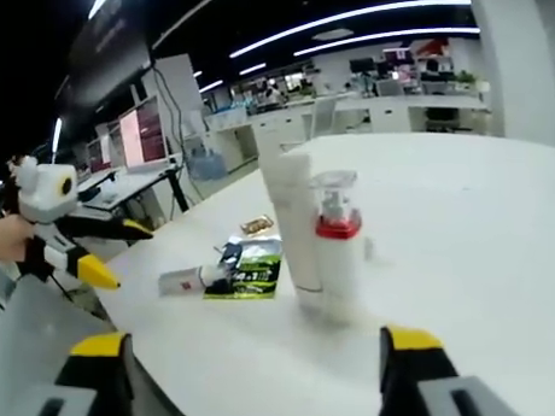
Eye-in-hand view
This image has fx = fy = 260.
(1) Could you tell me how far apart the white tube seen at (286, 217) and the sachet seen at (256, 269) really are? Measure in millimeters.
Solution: Roughly 164 mm in a straight line.
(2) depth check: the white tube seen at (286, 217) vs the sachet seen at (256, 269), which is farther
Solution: It's the sachet.
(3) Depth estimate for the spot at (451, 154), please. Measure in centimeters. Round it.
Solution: Somewhere near 64 cm.
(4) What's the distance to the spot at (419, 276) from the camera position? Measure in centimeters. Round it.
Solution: It's about 29 cm away.
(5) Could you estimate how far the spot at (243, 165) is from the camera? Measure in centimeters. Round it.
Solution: It's 396 cm away.
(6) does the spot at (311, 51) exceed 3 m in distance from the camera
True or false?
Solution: true
